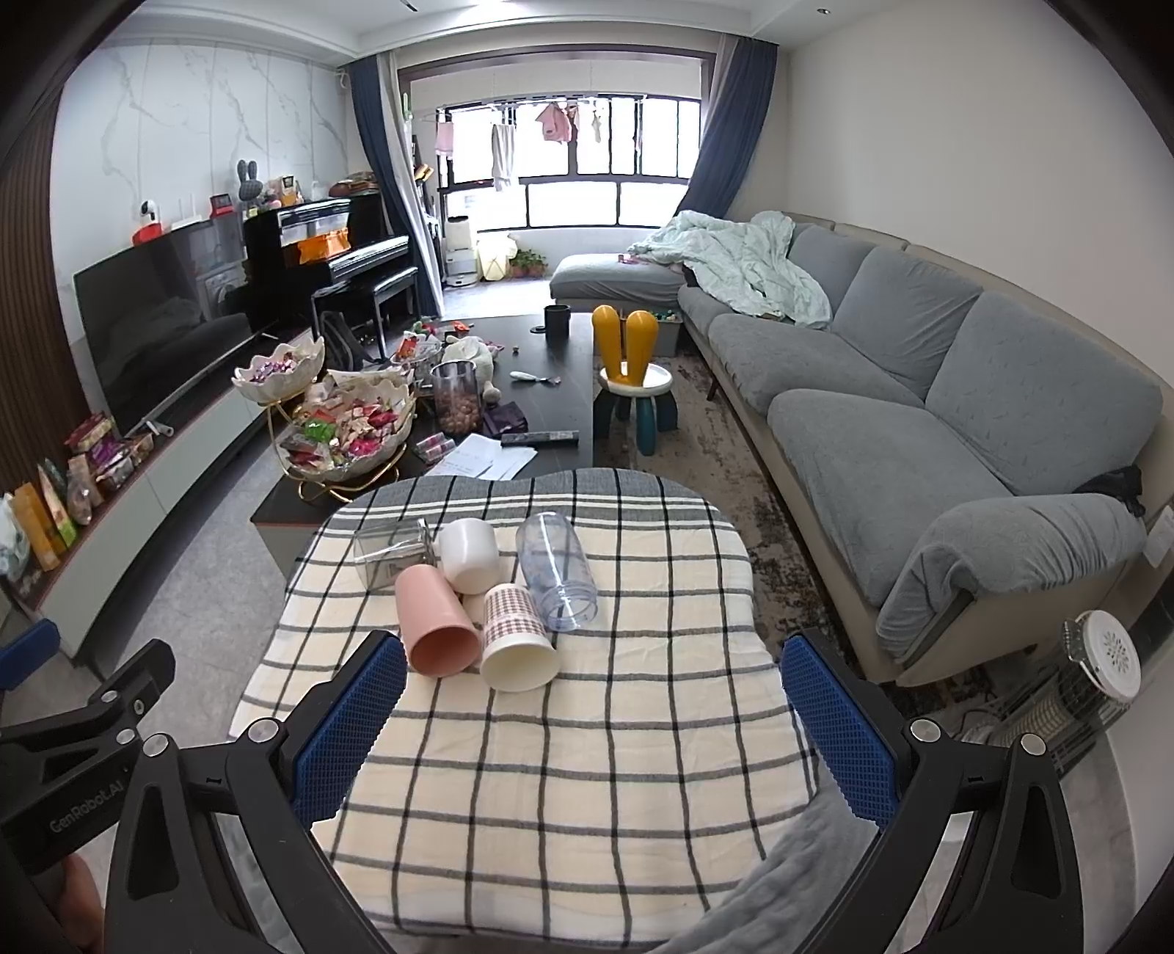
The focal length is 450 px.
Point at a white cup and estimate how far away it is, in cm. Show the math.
Position in the image: (467, 544)
Edge pixels: (461, 520), (477, 593)
Span in the image = √((477 − 461)² + (593 − 520)²) = 75 px
Actual span ≈ 8.4 cm
Distance = focal length × actual span / span in the image = 450 × 8.4 / 75 = 50.4 cm
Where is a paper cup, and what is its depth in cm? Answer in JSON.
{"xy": [519, 660], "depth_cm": 38.7}
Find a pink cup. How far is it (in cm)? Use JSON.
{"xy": [442, 643], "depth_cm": 41.9}
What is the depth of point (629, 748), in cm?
36.2
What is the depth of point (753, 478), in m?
1.506
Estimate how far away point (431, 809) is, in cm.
30.7
